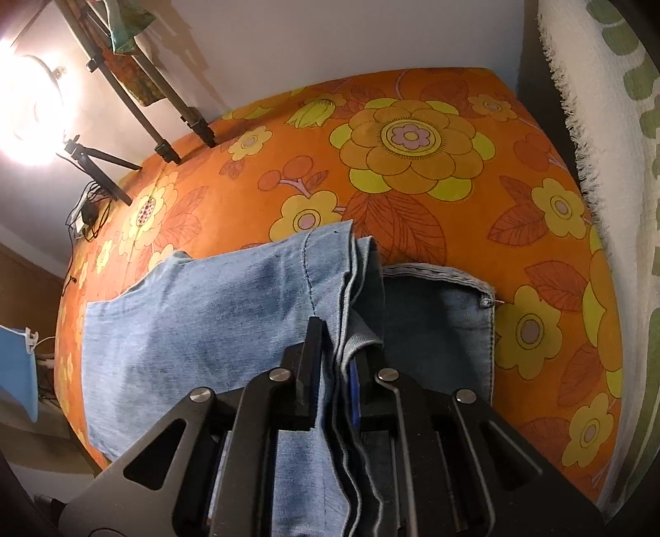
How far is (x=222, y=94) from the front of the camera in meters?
0.33

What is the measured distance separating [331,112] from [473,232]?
22.9cm

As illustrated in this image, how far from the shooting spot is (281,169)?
0.864 ft

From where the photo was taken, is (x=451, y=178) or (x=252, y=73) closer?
(x=451, y=178)

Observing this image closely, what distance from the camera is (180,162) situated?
1.162 ft

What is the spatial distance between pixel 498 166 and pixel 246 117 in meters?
0.36

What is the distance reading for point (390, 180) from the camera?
21.8 centimetres

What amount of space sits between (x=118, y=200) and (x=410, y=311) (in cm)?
63.5

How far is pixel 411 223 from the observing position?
19.6cm

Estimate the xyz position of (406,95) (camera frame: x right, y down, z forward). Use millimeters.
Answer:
(100, -223, 262)

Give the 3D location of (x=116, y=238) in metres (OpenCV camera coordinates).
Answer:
(-0.410, -0.055, 0.355)

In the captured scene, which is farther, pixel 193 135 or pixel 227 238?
pixel 193 135

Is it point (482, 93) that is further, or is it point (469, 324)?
point (482, 93)

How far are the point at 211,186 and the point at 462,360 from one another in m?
0.33

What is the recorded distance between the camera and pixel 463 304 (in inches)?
5.24

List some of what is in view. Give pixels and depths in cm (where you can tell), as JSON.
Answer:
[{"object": "bright lamp", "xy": [29, 112]}, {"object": "orange floral bedspread", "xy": [413, 136], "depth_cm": 23.1}]

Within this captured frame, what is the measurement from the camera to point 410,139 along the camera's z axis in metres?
0.23

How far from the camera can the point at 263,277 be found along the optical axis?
0.17 meters
